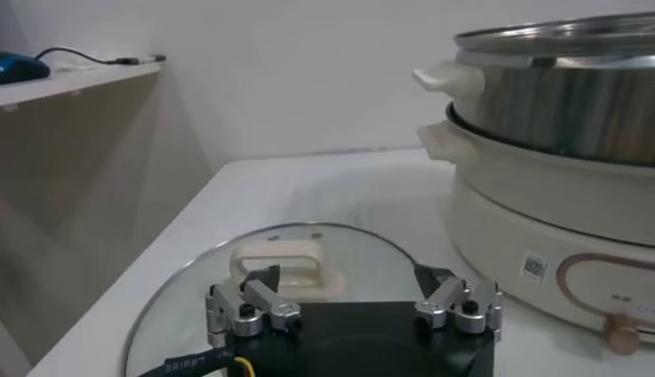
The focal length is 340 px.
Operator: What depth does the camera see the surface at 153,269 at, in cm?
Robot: 40.5 centimeters
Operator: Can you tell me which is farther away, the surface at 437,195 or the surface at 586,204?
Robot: The surface at 437,195
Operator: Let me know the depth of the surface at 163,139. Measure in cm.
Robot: 71.5 centimeters
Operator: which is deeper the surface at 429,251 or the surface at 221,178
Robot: The surface at 221,178
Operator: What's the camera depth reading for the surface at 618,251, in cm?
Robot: 22.7 centimeters
